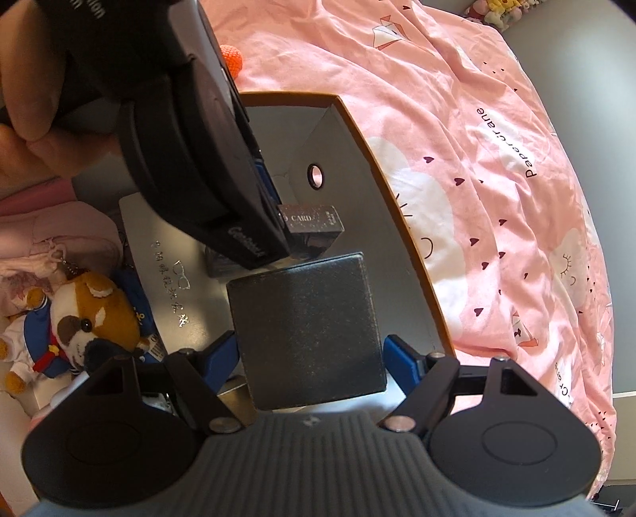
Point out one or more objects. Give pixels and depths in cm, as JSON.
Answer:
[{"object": "dark square box", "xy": [306, 322], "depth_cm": 12.6}]

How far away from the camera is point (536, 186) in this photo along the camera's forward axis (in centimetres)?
42.5

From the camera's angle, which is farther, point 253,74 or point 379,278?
point 253,74

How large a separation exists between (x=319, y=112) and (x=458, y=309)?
25.3 centimetres

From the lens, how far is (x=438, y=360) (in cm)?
8.7

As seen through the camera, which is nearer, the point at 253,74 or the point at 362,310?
the point at 362,310

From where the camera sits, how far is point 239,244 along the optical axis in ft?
0.287

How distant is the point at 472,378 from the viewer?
3.09 inches

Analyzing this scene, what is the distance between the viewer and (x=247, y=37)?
0.282 meters

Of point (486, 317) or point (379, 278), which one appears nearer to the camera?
point (379, 278)

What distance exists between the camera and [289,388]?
0.404ft

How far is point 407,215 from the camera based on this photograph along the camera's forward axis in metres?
0.309

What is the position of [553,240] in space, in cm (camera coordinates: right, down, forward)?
(51.3, -5.7, 47.9)

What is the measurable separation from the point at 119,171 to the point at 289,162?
153 millimetres

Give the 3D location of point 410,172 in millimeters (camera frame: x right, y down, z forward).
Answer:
(112, -108, 317)

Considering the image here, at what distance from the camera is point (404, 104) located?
0.328 m

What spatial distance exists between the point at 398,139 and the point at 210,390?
33.5 cm

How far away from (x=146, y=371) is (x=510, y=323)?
1.302ft
